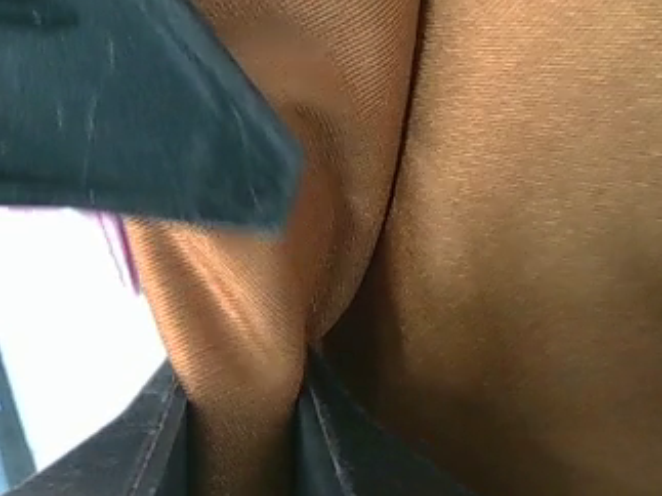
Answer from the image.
In camera coordinates, the cloth near <574, 37> has a depth of 3.5 inches.
The side-to-side move that centers the gripper on the cloth near <574, 37> is 1.5 inches to the right.
